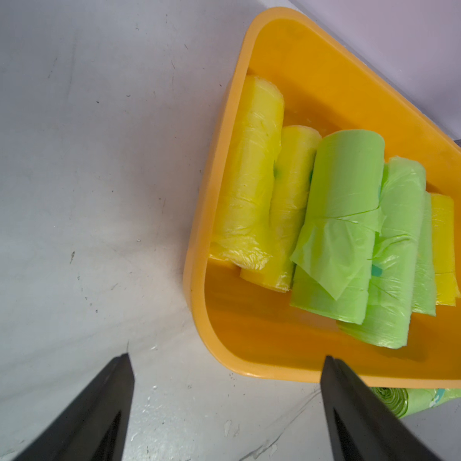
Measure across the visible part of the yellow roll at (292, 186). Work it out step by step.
Real span ≈ 13.0 cm
Edges: (263, 286), (310, 127)
Apparent span = sqrt((310 - 263)^2 + (286 - 127)^2) = 166 px
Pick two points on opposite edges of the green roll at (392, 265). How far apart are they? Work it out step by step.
Real span ≈ 13.7 cm
Edges: (369, 343), (422, 165)
Apparent span = sqrt((422 - 369)^2 + (343 - 165)^2) = 186 px
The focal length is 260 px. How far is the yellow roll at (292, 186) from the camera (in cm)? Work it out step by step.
Distance = focal length * real span / apparent span = 260 * 13.0 / 166 = 20.4 cm
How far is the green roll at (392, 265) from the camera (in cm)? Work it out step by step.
Distance = focal length * real span / apparent span = 260 * 13.7 / 186 = 19.2 cm
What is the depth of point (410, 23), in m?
0.33
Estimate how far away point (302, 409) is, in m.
0.25
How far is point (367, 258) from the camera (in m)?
0.17
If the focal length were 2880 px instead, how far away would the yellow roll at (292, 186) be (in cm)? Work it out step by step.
Distance = focal length * real span / apparent span = 2880 * 13.0 / 166 = 225.5 cm
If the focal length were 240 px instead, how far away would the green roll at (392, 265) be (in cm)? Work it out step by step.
Distance = focal length * real span / apparent span = 240 * 13.7 / 186 = 17.7 cm
